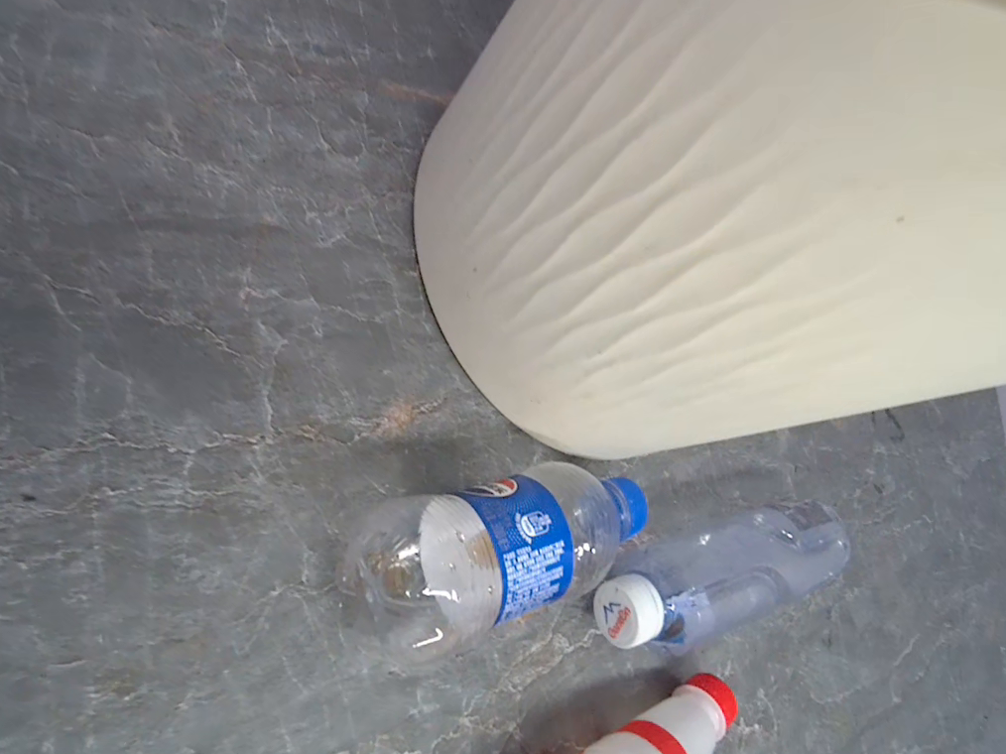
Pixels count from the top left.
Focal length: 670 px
After a quarter turn clockwise, is the white cap at pixel (629,605) above or below the blue-capped bottle at pixel (450,565)? Answer: below
Between the blue-capped bottle at pixel (450,565) and the white cap at pixel (629,605), which would min() with key set to pixel x return, the blue-capped bottle at pixel (450,565) or the white cap at pixel (629,605)? Answer: the blue-capped bottle
